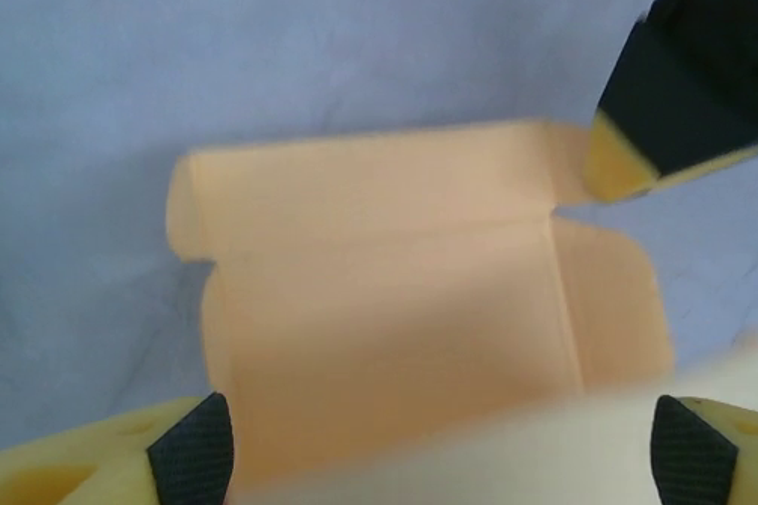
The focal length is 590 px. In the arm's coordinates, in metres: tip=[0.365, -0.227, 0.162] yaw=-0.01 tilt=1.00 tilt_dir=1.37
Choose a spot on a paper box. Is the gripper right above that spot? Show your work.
Paper box: pixel (404, 294)
Going straight down, the gripper lands at: (327, 494)
Gap right in the image ≈ 0.024 m
Gap up in the image ≈ 0.074 m
Image right, in the arm's axes = (cos(yaw), sin(yaw)) = (cos(-0.01), sin(-0.01)) = (1.000, -0.010)
Image up, in the arm's axes = (-sin(yaw), cos(yaw)) = (0.010, 1.000)
Move = gap right * image right + gap up * image up = 0.024 * (1.000, -0.010) + 0.074 * (0.010, 1.000) = (0.025, 0.074) m
Goal = tip + move = (0.365, -0.227) + (0.025, 0.074) = (0.390, -0.153) m
Length of the move = sqrt(0.025^2 + 0.074^2) = 0.078 m
Lined up (within 0.02 m)? 0.078 >= 0.02, so no
